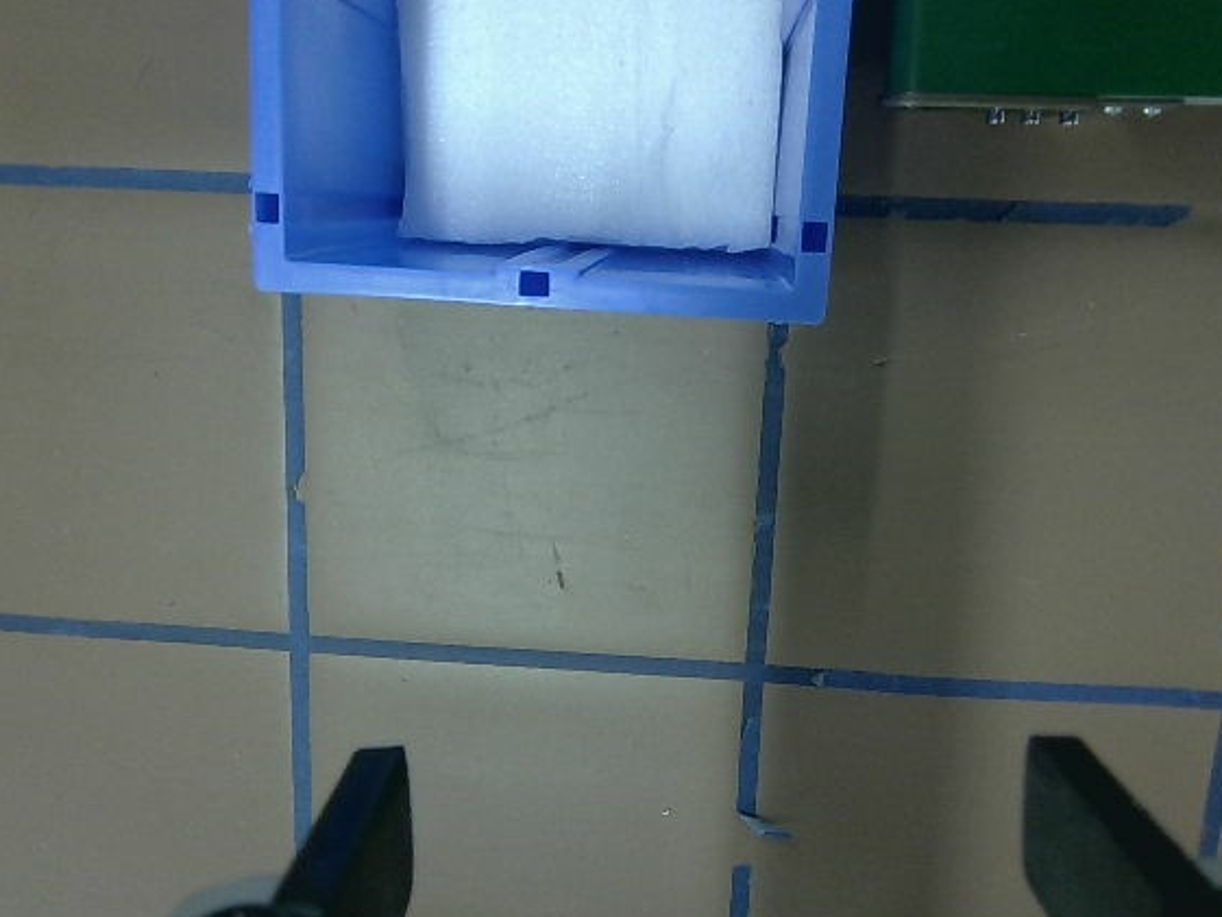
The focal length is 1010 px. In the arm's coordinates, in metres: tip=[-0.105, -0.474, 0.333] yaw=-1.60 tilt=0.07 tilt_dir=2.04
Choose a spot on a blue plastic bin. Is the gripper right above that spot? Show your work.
Blue plastic bin: at (327, 77)
Where the gripper would land: (704, 422)
Error right in the picture ≈ -0.139 m
Error up in the picture ≈ 0.150 m
Picture right, in the arm's axes = (cos(yaw), sin(yaw)) = (cos(-1.60), sin(-1.60)) = (-0.029, -1.000)
Picture up, in the arm's axes = (-sin(yaw), cos(yaw)) = (1.000, -0.029)
Move = error right × picture right + error up × picture up = -0.139 × (-0.029, -1.000) + 0.150 × (1.000, -0.029) = (0.154, 0.135) m
New position = tip + move = (-0.105, -0.474) + (0.154, 0.135) = (0.049, -0.339) m
Distance to move = √(0.154² + 0.135²) = 0.205 m
Lined up (within 0.02 m)? 0.205 ≥ 0.02, so no
